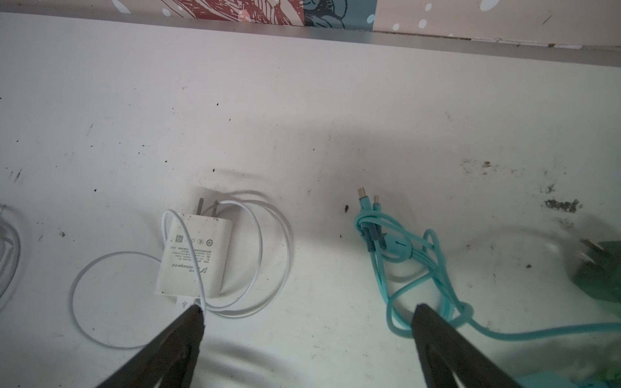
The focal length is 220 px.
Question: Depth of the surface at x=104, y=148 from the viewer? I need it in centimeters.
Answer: 24.1 cm.

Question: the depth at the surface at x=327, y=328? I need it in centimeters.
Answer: 17.5 cm.

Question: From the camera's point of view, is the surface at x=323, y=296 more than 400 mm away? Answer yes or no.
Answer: No.

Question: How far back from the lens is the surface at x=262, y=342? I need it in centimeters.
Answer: 17.6 cm.

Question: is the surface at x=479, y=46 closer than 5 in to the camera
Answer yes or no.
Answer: No.

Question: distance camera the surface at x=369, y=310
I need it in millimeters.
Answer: 175 mm.

